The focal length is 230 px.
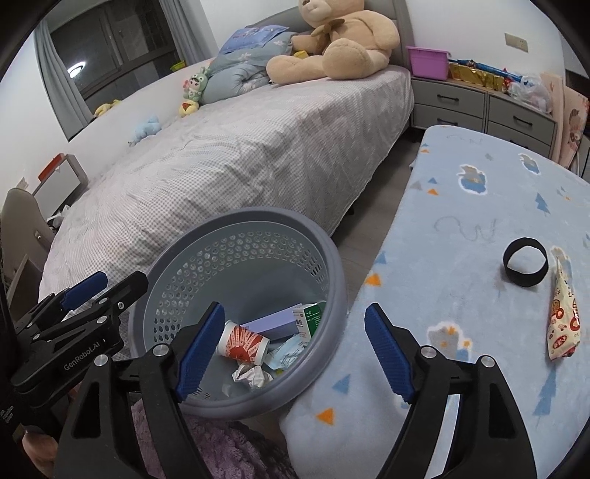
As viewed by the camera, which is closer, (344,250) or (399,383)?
(399,383)

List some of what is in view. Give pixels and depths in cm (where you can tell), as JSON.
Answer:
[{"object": "purple fluffy rug", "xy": [229, 450]}, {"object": "printed snack wrapper", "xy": [562, 317]}, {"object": "light blue blanket", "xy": [461, 221], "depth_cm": 22.6}, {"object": "black ring", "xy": [526, 267]}]

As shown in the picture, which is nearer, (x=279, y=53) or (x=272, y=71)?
(x=272, y=71)

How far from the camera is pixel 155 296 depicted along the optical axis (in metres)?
0.27

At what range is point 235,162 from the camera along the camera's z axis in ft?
1.29

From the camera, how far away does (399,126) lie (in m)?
0.89

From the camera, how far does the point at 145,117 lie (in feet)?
3.94

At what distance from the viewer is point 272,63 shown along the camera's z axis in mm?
823

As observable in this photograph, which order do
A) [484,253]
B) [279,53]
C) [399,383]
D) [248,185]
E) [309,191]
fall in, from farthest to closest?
1. [279,53]
2. [309,191]
3. [248,185]
4. [484,253]
5. [399,383]

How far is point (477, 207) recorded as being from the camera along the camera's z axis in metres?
0.23

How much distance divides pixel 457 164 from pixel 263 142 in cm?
37.4

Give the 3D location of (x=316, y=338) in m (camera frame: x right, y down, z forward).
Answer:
(0.016, 0.070, 0.163)

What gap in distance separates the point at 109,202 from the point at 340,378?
0.63 meters

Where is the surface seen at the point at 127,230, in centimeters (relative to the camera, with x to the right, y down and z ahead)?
(-28.5, -2.8, 30.8)

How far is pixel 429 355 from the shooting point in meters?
0.07

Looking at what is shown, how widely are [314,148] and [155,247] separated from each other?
0.42 meters

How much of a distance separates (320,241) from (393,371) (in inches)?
6.55

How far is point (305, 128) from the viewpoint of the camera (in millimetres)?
494
